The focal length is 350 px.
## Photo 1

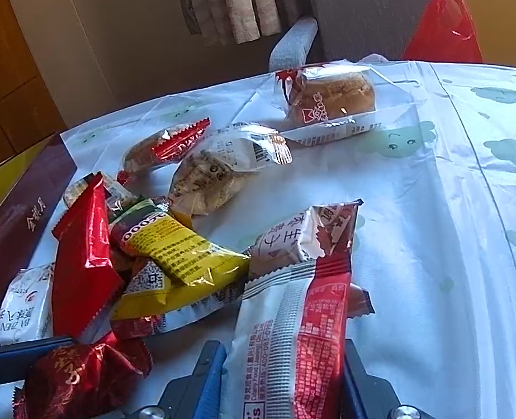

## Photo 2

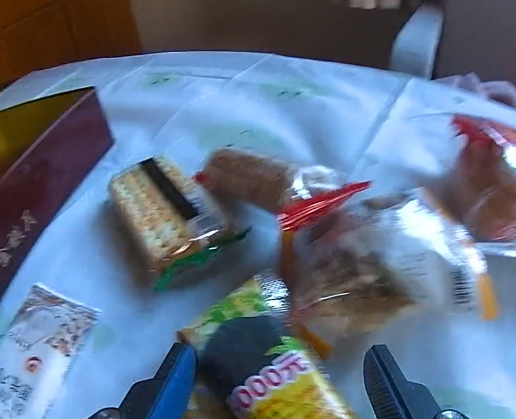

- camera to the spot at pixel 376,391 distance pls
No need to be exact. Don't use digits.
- eighty-eight millimetres
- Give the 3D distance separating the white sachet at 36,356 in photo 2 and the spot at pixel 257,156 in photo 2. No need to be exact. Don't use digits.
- one hundred fifty-six millimetres
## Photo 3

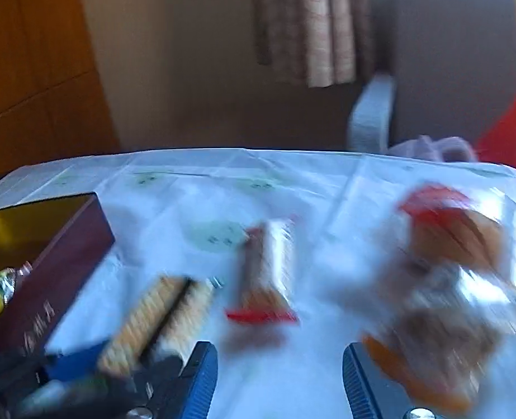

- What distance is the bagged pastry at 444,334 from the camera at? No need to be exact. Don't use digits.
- one hundred thirty-nine millimetres
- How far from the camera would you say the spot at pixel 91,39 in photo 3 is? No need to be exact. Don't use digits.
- one thousand five hundred seventy-three millimetres
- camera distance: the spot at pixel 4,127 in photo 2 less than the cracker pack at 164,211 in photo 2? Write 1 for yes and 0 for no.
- 0
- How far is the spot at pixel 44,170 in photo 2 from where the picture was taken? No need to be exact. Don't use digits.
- two hundred two millimetres
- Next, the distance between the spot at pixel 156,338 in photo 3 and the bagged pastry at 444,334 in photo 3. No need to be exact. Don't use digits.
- one hundred fifty-nine millimetres
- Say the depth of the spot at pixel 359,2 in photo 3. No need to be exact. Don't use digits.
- eight hundred eighty-four millimetres
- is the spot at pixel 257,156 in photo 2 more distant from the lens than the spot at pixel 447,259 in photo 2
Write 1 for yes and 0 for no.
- 1
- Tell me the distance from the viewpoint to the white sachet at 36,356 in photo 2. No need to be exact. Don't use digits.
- one hundred thirty-eight millimetres
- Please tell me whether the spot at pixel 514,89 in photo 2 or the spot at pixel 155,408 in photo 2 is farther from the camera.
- the spot at pixel 514,89 in photo 2
